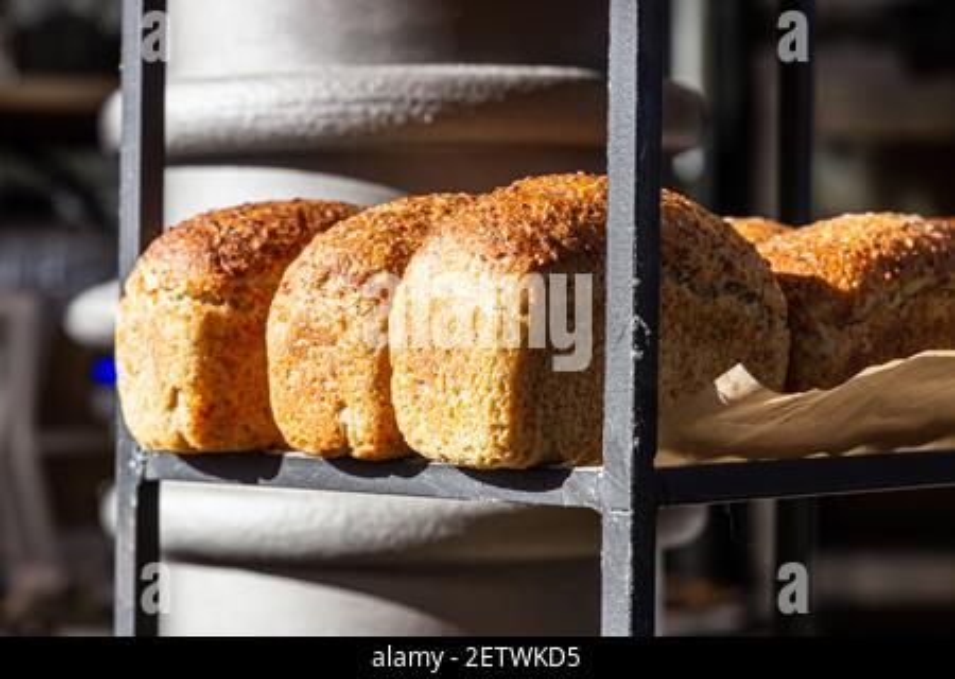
Depth estimate for the metal shelf edge @ (380, 478), please. Give it in feet. Round it.
Approx. 5 feet.
